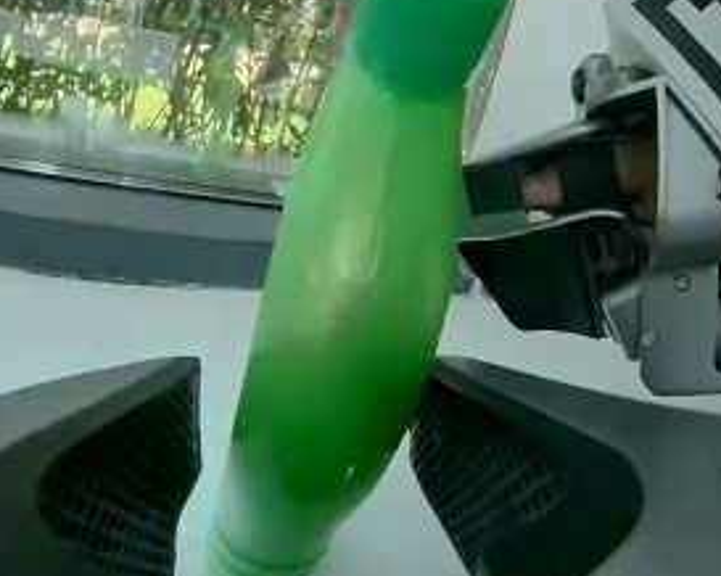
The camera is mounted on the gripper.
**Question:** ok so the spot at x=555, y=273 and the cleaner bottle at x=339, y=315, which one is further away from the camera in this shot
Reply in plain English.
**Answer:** Of the spot at x=555, y=273 and the cleaner bottle at x=339, y=315, the one with the larger depth is the spot at x=555, y=273.

